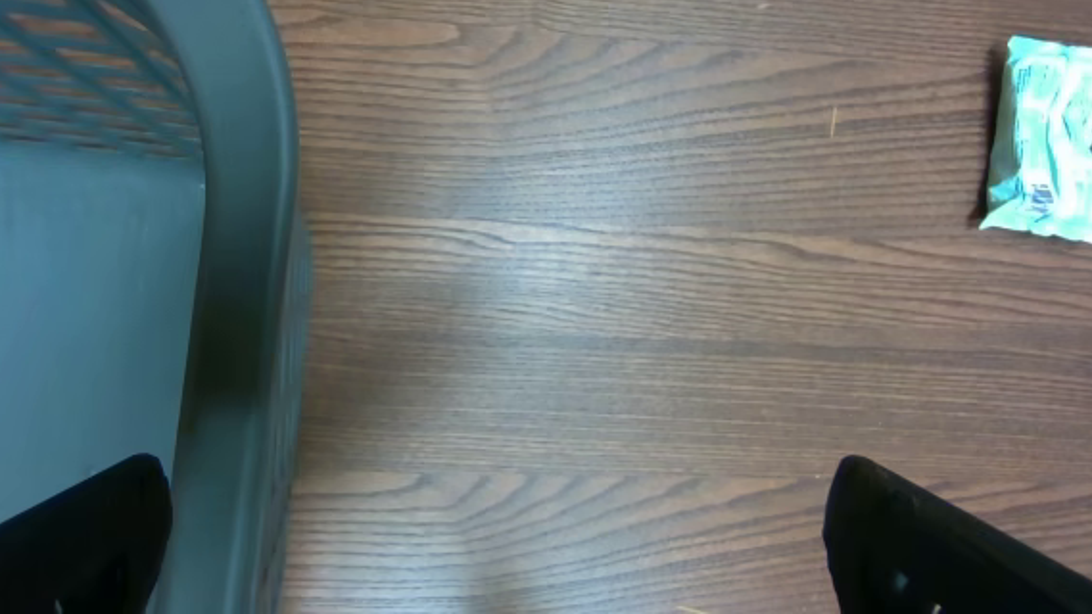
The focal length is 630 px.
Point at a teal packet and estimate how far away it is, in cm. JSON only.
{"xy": [1043, 160], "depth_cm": 40.1}
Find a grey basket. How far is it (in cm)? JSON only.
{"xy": [91, 242], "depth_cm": 36.0}
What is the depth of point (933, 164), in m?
0.42
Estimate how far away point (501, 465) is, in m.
0.40
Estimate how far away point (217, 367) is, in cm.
12.8
